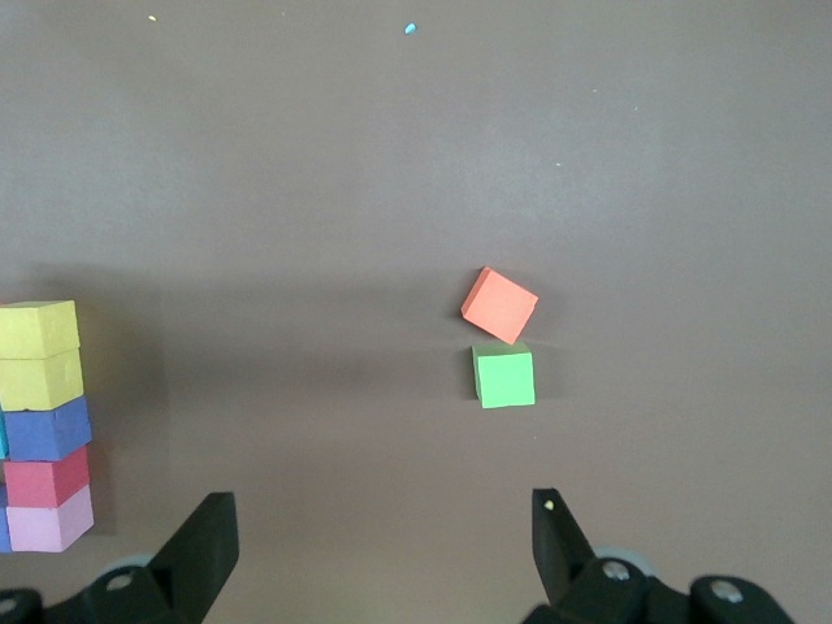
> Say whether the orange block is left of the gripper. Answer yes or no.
no
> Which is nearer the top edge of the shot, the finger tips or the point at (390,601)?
the finger tips
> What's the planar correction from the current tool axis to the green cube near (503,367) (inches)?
4.2 inches right, 1.7 inches down
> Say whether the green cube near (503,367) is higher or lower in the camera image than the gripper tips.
higher
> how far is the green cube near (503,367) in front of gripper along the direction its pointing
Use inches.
14.9 inches
